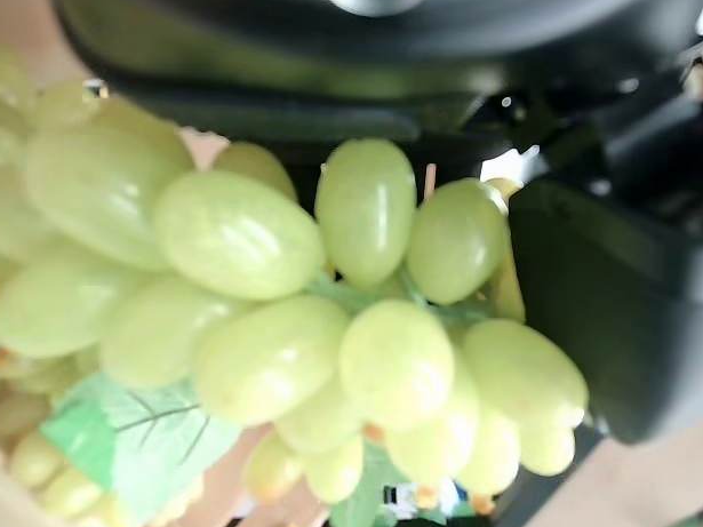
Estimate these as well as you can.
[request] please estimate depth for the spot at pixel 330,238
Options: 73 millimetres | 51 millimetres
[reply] 73 millimetres
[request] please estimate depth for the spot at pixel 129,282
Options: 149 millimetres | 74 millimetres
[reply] 74 millimetres
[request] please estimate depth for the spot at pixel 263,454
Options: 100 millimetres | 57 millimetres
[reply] 100 millimetres
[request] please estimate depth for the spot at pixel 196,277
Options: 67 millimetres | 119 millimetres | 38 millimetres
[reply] 67 millimetres
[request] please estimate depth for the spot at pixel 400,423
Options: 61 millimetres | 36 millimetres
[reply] 61 millimetres
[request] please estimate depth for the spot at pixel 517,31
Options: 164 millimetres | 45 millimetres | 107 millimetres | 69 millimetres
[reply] 45 millimetres
